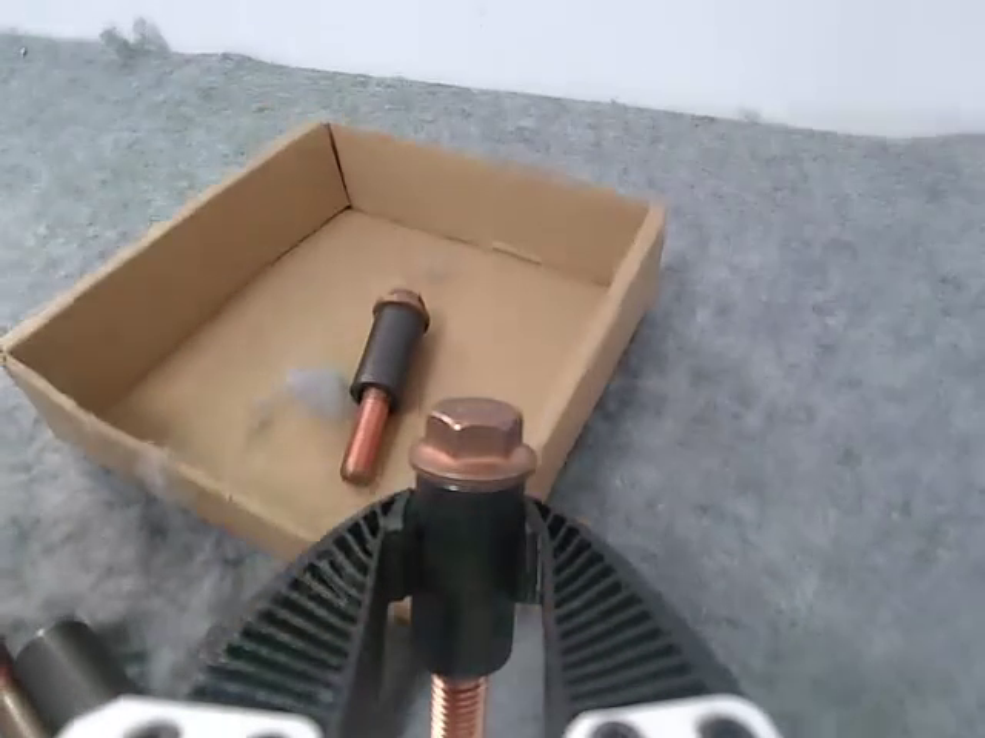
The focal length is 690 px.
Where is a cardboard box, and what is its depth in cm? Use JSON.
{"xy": [148, 365], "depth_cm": 24.0}
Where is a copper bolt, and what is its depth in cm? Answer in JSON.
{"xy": [456, 703], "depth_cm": 12.0}
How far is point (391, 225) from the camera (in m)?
0.293
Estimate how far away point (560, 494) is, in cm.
21.0
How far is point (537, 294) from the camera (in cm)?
26.4
